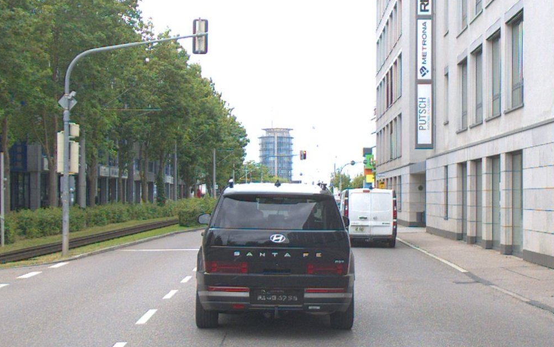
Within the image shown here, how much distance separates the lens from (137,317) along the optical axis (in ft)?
39.5

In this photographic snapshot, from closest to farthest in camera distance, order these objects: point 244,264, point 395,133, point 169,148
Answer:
point 244,264 < point 395,133 < point 169,148

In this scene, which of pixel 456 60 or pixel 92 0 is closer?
pixel 456 60

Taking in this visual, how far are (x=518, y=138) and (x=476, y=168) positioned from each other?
6.80 meters

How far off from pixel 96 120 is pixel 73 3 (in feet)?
20.0

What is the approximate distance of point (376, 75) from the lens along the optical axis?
2800 inches

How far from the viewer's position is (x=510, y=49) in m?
25.5

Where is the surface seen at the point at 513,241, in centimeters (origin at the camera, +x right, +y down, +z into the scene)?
(675, 184, 2538)

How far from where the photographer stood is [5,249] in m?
31.0

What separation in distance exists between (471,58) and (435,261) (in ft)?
31.6

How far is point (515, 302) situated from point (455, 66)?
814 inches

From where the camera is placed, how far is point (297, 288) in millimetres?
9614

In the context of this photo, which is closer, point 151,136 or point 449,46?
point 449,46

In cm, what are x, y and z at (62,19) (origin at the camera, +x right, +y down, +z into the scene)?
(-960, -654, 4094)

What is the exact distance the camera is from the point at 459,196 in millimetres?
33478

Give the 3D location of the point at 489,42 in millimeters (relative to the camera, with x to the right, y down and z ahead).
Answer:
(6707, -3952, 28264)

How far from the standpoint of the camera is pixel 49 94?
4140 cm

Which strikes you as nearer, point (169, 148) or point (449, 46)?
point (449, 46)

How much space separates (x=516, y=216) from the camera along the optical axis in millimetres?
25388

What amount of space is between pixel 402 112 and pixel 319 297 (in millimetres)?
43678

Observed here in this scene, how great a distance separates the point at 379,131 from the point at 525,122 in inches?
1779

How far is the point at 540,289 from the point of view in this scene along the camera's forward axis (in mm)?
16323

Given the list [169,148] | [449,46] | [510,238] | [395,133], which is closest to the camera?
[510,238]
